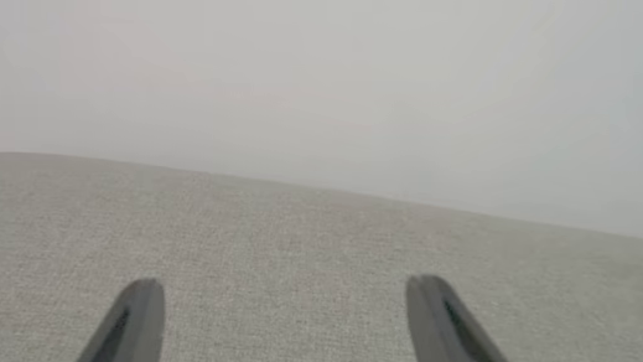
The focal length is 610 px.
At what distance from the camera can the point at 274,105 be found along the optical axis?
25.87 inches

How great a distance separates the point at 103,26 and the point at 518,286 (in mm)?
468

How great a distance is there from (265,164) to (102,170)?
0.729 feet

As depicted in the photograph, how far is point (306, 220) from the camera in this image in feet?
1.464

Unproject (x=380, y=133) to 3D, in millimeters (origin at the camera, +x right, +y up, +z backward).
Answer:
(63, 52, -673)

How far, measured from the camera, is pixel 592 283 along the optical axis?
423 millimetres

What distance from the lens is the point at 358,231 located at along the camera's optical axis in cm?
44.2

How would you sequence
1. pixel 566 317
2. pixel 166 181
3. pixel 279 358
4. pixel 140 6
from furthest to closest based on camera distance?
pixel 140 6 → pixel 166 181 → pixel 566 317 → pixel 279 358

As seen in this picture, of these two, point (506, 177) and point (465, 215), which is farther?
point (506, 177)

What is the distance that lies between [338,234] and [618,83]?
1.316ft

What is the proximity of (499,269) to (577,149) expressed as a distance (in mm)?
328

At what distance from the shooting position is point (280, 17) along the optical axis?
620mm

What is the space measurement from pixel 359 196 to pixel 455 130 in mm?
214

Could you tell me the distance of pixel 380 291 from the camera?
371 millimetres

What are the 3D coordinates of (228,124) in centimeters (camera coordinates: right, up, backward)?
(-10.2, 6.1, -66.3)

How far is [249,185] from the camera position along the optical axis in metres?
0.500

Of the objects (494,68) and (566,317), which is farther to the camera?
(494,68)

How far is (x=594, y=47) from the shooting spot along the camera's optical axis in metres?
0.644

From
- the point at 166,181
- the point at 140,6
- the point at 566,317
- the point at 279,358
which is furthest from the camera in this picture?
the point at 140,6

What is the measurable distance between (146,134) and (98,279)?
34.3cm

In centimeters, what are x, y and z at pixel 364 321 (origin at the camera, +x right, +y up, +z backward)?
(2.4, -7.8, -34.0)

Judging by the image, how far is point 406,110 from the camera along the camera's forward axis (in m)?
0.665

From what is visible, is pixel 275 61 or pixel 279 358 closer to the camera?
pixel 279 358
